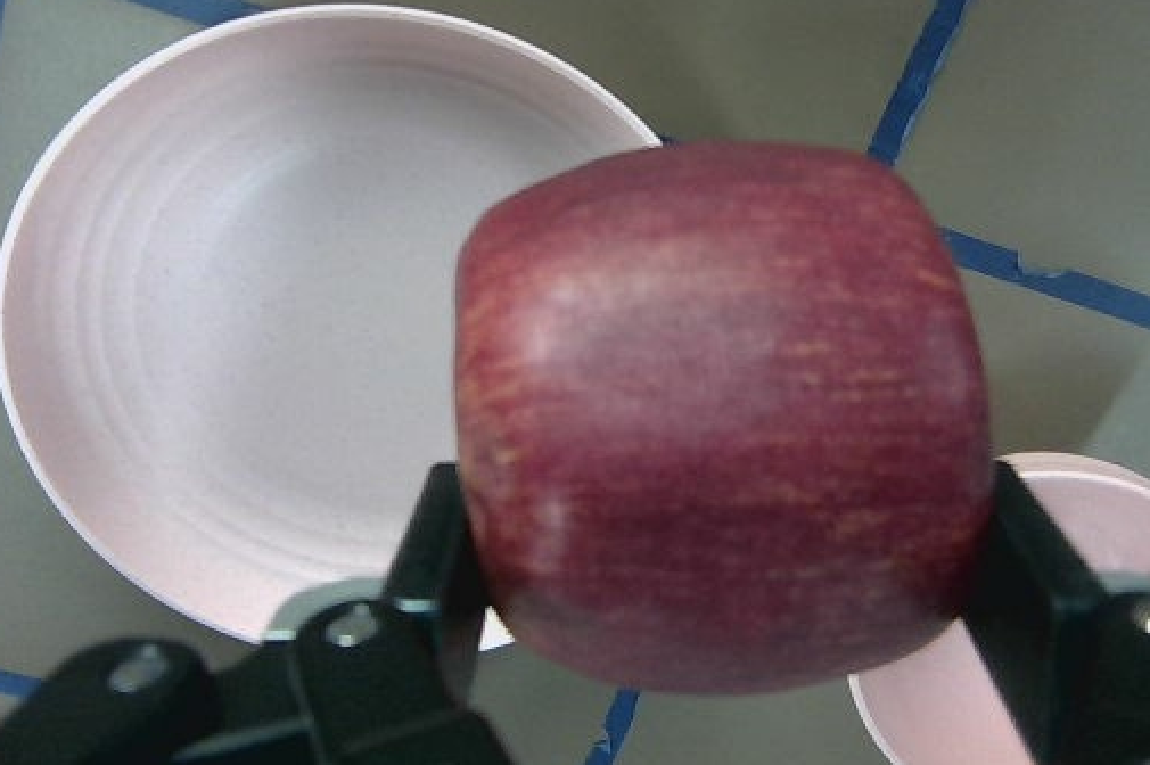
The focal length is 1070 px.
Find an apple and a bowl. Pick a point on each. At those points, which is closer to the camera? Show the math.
Apple: at (727, 458), depth ≈ 12.0 cm
Bowl: at (222, 299), depth ≈ 30.3 cm
Compare the depths: 12.0 < 30.3
Answer: apple
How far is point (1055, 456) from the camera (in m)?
0.331
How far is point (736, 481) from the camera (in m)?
0.120
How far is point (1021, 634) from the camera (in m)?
0.125
